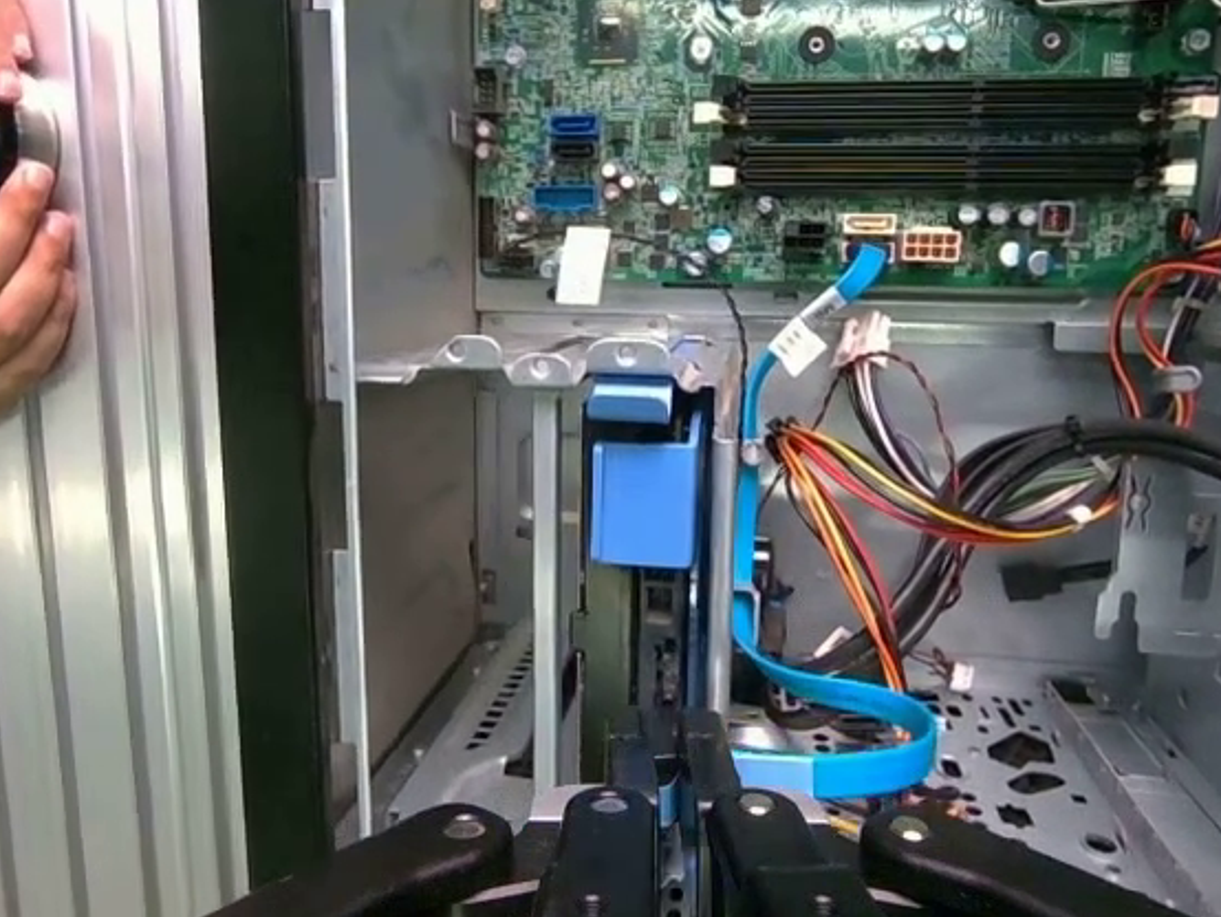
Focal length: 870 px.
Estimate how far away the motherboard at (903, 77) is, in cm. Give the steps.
Actual size ≈ 23.8 cm
Endpoints: (476, 67), (1214, 86)
Size in the image = √((1214 - 476)² + (86 - 67)²) = 738 px
Distance = focal length × actual size / size in the image = 870 × 23.8 / 738 = 28.1 cm
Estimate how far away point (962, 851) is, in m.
0.10
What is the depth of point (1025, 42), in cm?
28.4
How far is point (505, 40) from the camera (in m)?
0.31
